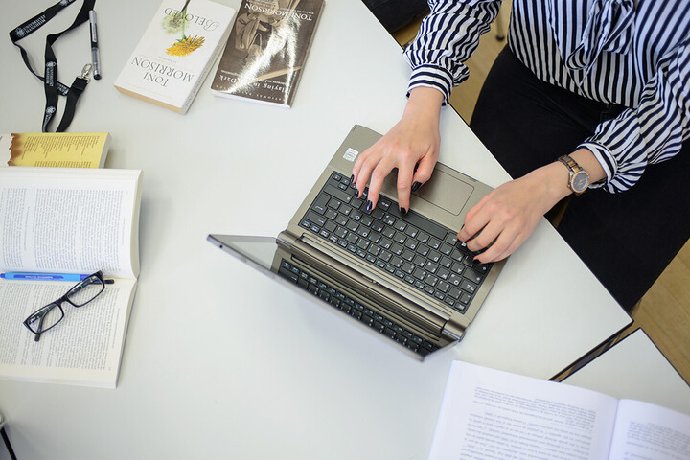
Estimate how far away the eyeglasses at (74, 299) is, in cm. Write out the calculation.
Edge pixels: (29, 331), (103, 276)
Actual span ≈ 15.1 cm
Apparent span = √((103 - 29)² + (331 - 276)²) = 92 px
Focal length ≈ 470 px
Distance from the camera = focal length × actual span / apparent span = 470 × 15.1 / 92 = 77.1 cm
